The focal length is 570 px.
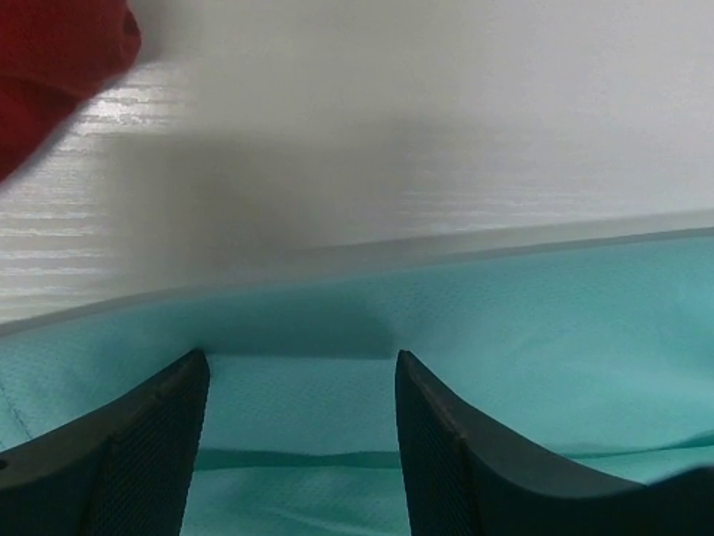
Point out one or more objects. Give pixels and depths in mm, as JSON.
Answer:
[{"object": "teal cloth", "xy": [554, 335], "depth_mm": 170}]

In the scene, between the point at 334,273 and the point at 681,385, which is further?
the point at 681,385

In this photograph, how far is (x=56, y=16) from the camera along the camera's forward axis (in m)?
0.09

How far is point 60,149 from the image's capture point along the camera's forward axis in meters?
0.13

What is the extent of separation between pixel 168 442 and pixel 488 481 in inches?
2.59

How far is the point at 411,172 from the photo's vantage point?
0.484ft

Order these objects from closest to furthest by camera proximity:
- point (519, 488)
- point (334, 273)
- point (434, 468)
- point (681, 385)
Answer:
1. point (519, 488)
2. point (434, 468)
3. point (334, 273)
4. point (681, 385)

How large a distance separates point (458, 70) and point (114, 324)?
0.11m

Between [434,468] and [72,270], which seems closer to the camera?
[434,468]

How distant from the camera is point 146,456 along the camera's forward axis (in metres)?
0.09

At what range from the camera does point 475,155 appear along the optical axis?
0.15m

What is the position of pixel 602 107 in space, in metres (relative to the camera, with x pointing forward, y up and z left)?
(0.153, 0.041, -0.063)

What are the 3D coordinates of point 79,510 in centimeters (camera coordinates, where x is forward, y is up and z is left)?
(6.8, -3.0, 3.5)

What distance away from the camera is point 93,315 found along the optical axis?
14.1 cm

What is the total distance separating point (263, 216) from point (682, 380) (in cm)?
14.1

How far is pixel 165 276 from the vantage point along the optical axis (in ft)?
0.47

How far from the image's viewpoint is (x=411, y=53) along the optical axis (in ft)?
0.45

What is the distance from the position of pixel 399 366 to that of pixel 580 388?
0.07 meters
